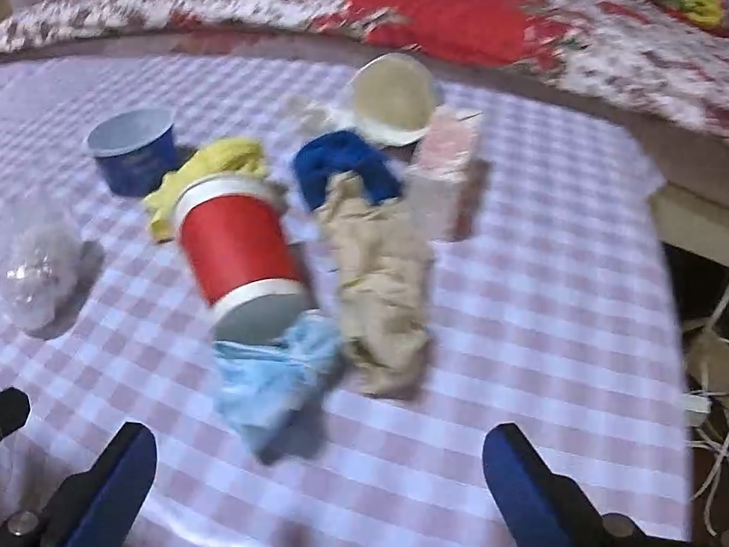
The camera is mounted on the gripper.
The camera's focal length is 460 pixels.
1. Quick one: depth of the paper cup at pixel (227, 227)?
I'd estimate 22.7 centimeters.
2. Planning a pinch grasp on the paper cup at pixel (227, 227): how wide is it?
I'd estimate 5.0 centimeters.
